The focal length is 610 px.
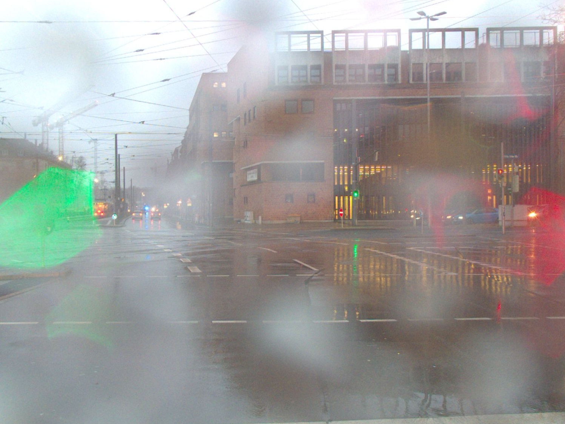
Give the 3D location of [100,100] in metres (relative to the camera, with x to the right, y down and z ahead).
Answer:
(-3.42, -2.00, 11.38)

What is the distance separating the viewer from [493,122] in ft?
209

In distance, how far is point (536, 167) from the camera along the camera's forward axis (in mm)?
65663

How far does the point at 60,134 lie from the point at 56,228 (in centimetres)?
492

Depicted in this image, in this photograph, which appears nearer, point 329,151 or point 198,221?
point 329,151

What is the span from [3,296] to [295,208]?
5696 cm

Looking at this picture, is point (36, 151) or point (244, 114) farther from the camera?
point (244, 114)

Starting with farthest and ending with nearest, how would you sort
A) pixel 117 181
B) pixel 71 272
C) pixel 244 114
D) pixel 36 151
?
pixel 244 114 > pixel 117 181 > pixel 71 272 > pixel 36 151

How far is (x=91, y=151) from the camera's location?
37.4 feet

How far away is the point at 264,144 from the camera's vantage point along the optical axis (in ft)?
220

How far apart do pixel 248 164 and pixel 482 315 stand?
66036mm

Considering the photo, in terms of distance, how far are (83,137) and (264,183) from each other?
5578 centimetres

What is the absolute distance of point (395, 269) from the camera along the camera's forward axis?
1692 inches

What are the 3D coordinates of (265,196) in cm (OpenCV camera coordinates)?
(-192, -160, 6711)

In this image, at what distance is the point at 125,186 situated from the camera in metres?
57.1

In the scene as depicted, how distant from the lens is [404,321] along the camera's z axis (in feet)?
27.4

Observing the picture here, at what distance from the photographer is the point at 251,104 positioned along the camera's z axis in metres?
72.8

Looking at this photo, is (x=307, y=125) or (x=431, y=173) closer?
(x=431, y=173)

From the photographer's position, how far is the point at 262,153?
2644 inches

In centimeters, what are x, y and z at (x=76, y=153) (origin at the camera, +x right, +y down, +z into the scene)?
(-383, -105, 1126)

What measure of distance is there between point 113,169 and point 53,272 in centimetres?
4458

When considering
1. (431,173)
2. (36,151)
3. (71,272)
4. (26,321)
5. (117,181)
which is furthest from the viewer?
(117,181)

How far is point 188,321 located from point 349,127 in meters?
59.9
